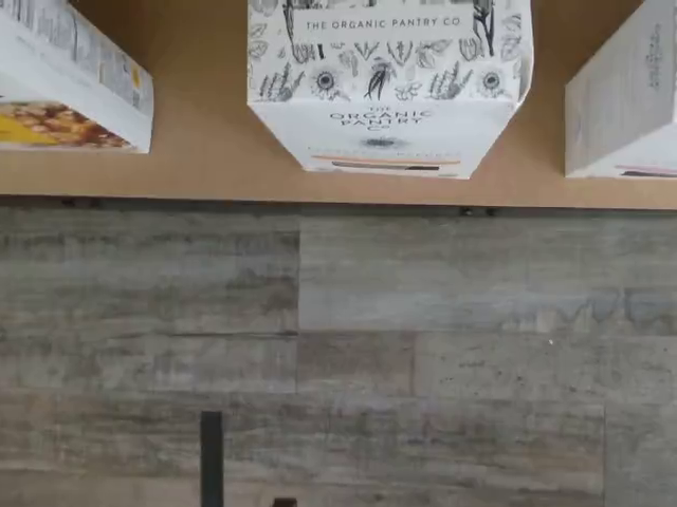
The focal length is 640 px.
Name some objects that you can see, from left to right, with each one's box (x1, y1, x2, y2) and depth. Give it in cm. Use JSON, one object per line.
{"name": "white cardboard food box", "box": [0, 0, 153, 153], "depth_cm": 34.4}
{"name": "white cardboard food box", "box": [248, 0, 533, 179], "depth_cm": 27.4}
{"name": "white cardboard food box", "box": [566, 0, 677, 179], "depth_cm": 33.5}

